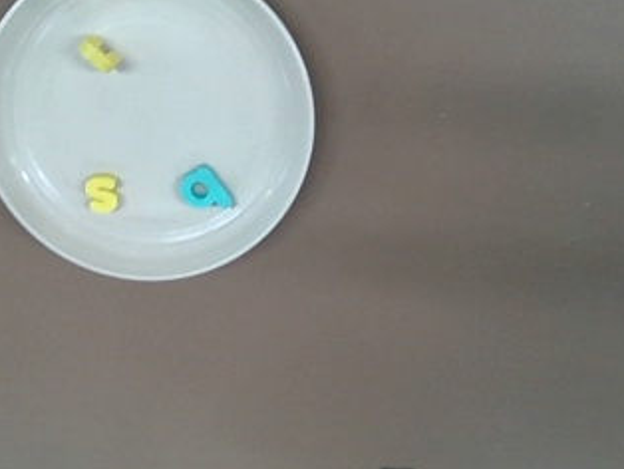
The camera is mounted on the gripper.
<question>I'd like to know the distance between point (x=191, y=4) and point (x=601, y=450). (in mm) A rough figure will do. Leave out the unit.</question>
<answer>415</answer>
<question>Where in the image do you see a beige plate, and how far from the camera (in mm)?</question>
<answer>(x=167, y=106), 455 mm</answer>
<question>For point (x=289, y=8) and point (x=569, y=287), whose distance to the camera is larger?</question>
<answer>point (x=569, y=287)</answer>
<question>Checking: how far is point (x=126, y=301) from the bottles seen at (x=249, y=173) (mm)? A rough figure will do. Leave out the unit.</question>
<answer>no bottles in view</answer>
